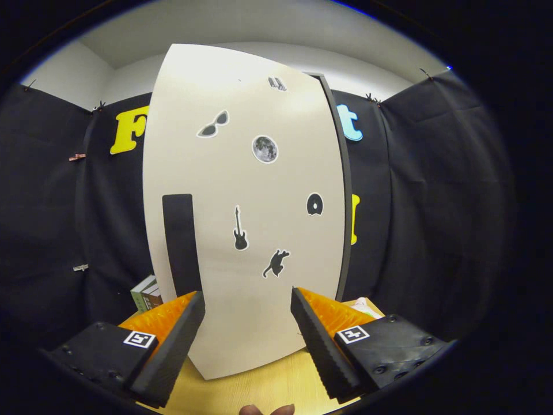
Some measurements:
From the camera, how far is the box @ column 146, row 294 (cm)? The depth is 41.5 centimeters.
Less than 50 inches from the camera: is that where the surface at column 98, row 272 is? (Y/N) Y
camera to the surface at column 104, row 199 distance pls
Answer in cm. It's 67.0 centimeters away.
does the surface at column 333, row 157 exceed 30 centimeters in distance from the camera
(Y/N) Y
